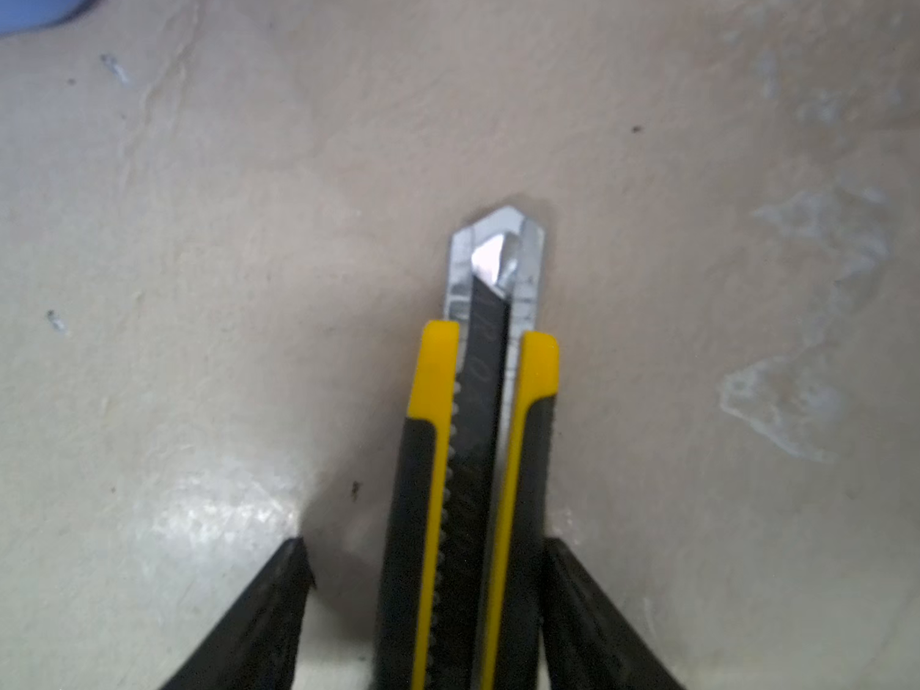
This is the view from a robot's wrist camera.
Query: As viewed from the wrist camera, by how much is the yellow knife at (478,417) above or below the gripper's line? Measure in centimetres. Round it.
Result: 3 cm up
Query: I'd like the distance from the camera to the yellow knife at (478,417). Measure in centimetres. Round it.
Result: 9 cm
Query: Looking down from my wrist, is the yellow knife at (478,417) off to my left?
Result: no
